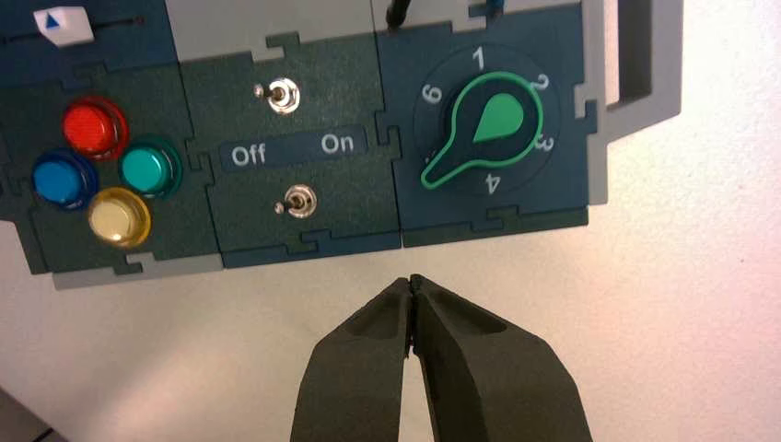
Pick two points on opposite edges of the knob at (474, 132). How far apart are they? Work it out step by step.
Physical size ~ 3.9 cm
Endpoints: (448, 119), (523, 157)
Size in the image = sqrt((523 - 448)**2 + (157 - 119)**2) = 84 px
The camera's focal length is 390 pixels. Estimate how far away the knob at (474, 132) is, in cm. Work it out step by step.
Depth = focal length * physical size / size in the image = 390 * 3.9 / 84 = 18.1 cm
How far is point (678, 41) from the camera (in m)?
0.187
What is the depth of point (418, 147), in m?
0.200
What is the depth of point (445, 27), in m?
0.189
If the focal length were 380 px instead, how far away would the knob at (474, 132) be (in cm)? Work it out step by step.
Depth = focal length * physical size / size in the image = 380 * 3.9 / 84 = 17.6 cm
